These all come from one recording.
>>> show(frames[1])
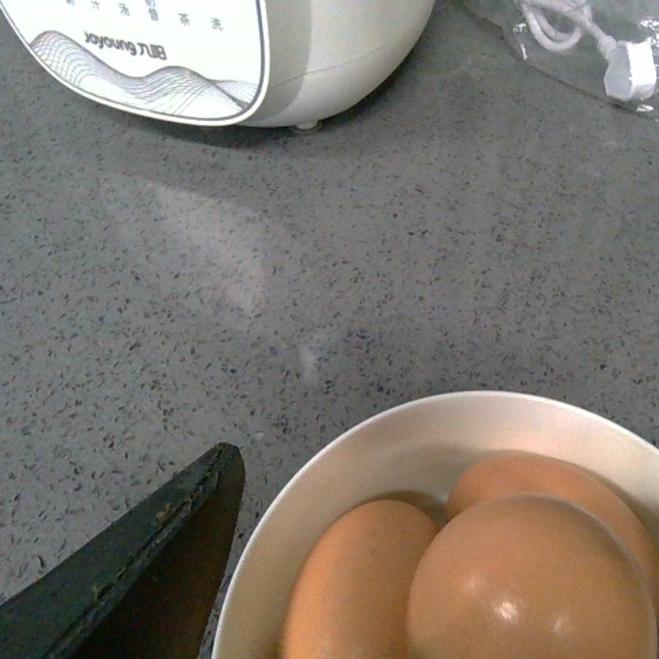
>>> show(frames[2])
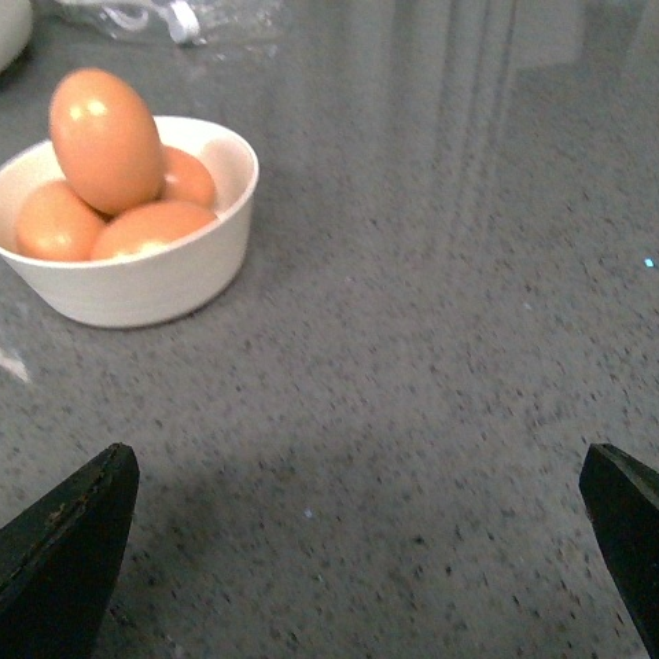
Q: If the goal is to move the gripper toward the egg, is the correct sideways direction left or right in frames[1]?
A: right
